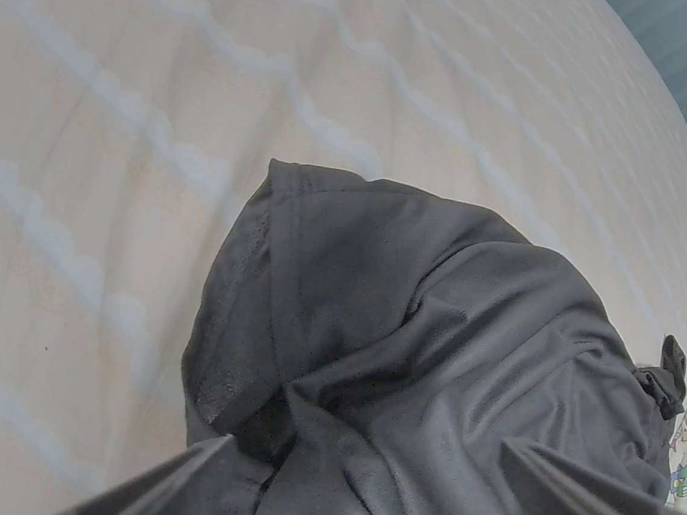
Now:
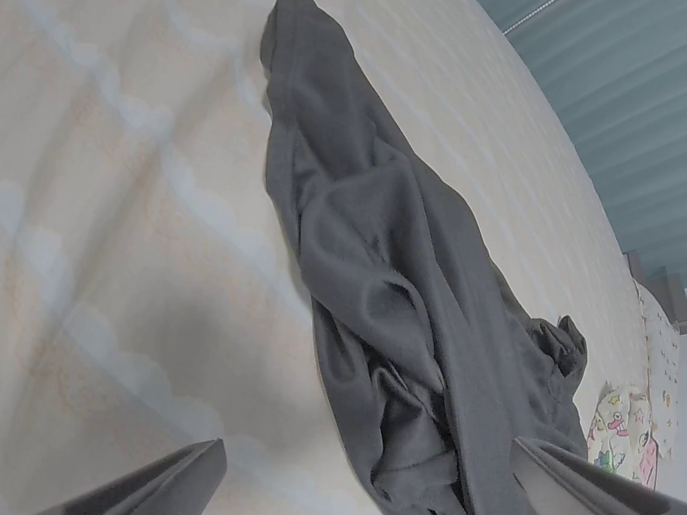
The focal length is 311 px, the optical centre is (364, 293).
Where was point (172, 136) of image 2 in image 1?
[233, 185]
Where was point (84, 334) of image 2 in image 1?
[176, 389]
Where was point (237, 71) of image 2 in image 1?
[295, 92]
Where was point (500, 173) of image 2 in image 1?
[596, 157]
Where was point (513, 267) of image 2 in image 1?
[607, 269]
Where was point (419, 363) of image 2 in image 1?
moved
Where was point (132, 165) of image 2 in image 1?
[198, 224]
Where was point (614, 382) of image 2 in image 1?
out of view
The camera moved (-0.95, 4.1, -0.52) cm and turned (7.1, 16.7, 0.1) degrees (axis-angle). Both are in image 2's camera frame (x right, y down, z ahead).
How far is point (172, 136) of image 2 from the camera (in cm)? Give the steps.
Same point in image 1: (233, 185)
Lens distortion: too large to triangulate
Estimated depth ≈ 13.0 cm
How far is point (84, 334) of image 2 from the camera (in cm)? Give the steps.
Same point in image 1: (176, 389)
Lens distortion: too large to triangulate
Estimated depth ≈ 9.4 cm
